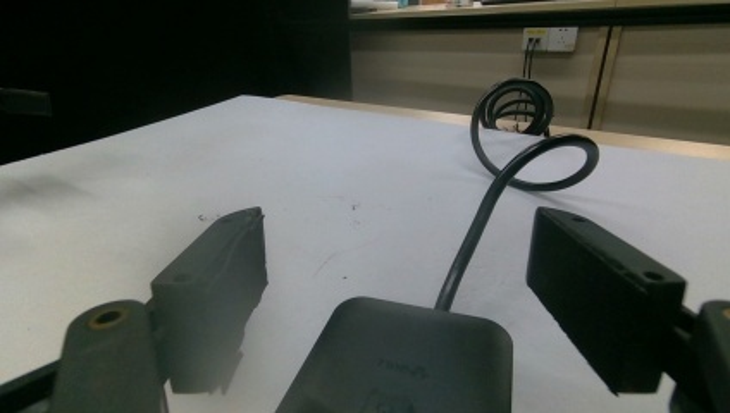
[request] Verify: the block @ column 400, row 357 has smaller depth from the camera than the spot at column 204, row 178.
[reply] Yes.
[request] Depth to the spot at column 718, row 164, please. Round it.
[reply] I'd say 31 centimeters.
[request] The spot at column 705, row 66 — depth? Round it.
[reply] Maybe 112 centimeters.
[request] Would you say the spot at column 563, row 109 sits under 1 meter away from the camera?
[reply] No.
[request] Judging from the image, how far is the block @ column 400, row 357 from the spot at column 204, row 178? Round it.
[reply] Somewhere around 34 centimeters.
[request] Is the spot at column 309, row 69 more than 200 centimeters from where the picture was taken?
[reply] No.
